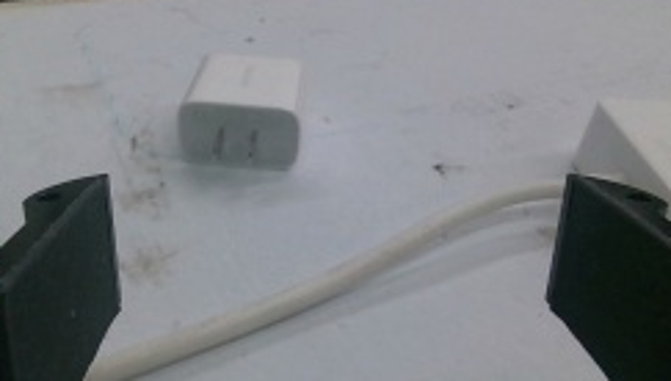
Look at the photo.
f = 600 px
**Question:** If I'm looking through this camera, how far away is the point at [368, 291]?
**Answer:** Roughly 19.1 centimeters from the viewpoint.

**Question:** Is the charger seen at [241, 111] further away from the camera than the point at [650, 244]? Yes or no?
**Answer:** Yes

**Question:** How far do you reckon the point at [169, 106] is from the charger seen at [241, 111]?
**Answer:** roughly 6.9 centimeters

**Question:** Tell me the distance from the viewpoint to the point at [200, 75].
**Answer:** Around 24.2 centimeters.

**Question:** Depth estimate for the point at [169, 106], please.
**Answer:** Estimated at 27.8 centimeters.

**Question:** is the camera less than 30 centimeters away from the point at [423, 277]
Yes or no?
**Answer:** Yes

